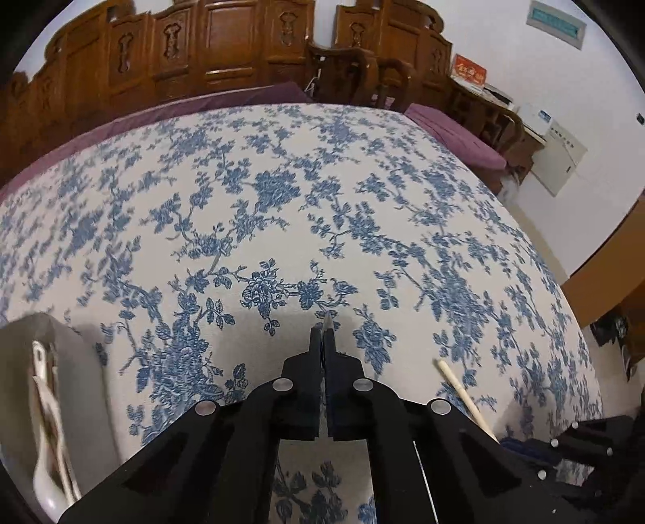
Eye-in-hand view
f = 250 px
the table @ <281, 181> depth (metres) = 0.253
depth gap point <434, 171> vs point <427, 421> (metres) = 0.267
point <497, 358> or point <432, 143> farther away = point <432, 143>
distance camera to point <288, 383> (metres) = 0.080
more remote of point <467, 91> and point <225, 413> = point <467, 91>
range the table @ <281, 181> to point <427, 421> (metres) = 0.251
